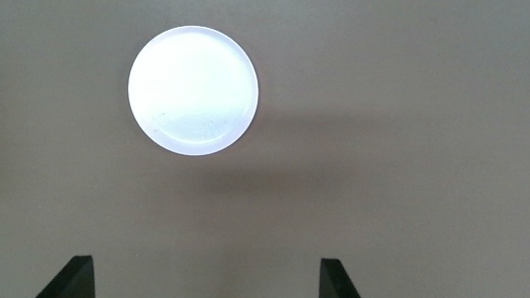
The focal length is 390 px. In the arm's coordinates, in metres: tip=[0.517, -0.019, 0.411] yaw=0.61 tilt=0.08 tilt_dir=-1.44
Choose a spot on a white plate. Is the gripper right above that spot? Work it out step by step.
White plate: at (193, 90)
Going straight down, the gripper lands at: (236, 116)
Error right in the image: about -0.063 m
Error up in the image: about 0.038 m
Image right, in the arm's axes = (cos(yaw), sin(yaw)) = (cos(0.61), sin(0.61)) = (0.820, 0.573)
Image up, in the arm's axes = (-sin(yaw), cos(yaw)) = (-0.573, 0.820)
Move = error right * image right + error up * image up = -0.063 * (0.820, 0.573) + 0.038 * (-0.573, 0.820) = (-0.073, -0.005) m
Goal = tip + move = (0.517, -0.019) + (-0.073, -0.005) = (0.444, -0.024) m
Length of the move = sqrt((-0.073)^2 + (-0.005)^2) = 0.073 m
Lined up (within 0.02 m)? 0.073 >= 0.02, so no
